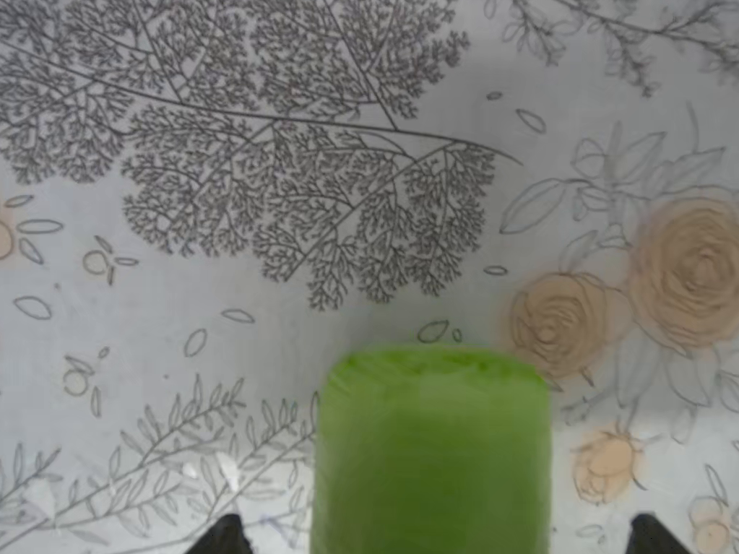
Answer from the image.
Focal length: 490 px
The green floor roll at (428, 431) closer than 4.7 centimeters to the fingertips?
Yes
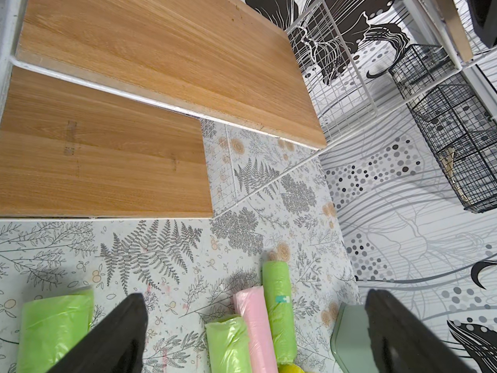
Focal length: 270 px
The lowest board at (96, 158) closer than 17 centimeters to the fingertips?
No
